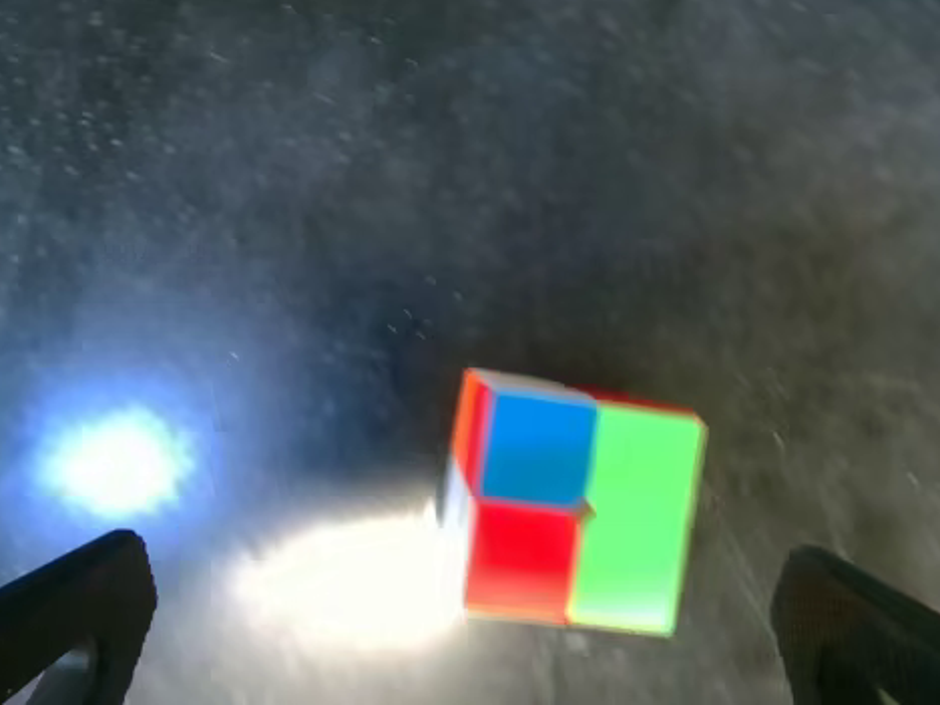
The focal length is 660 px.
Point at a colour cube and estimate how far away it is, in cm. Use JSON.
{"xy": [573, 477], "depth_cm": 14.3}
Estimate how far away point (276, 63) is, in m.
0.18
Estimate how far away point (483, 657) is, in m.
0.19
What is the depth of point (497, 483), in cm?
14.1
